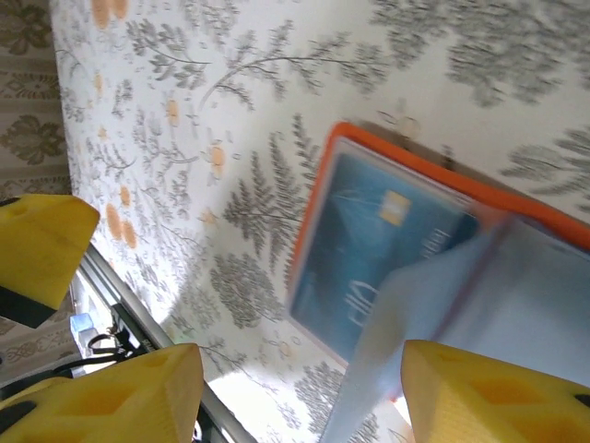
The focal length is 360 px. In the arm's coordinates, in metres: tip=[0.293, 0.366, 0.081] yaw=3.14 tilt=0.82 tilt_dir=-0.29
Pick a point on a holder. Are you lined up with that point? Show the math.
Holder: at (318, 198)
Going straight down, the gripper lands at: (424, 283)
Offset right in the image ≈ -0.038 m
Offset up in the image ≈ 0.031 m
Image right, in the arm's axes = (cos(yaw), sin(yaw)) = (cos(3.14), sin(3.14)) = (-1.000, 0.002)
Image up, in the arm's axes = (-sin(yaw), cos(yaw)) = (-0.002, -1.000)
Move = offset right × image right + offset up × image up = -0.038 × (-1.000, 0.002) + 0.031 × (-0.002, -1.000) = (0.038, -0.031) m
Target = tip + move = (0.293, 0.366) + (0.038, -0.031) = (0.331, 0.335) m
Distance to move = √(0.038² + (-0.031)²) = 0.049 m
Lined up (within 0.02 m)? 0.049 ≥ 0.02, so no
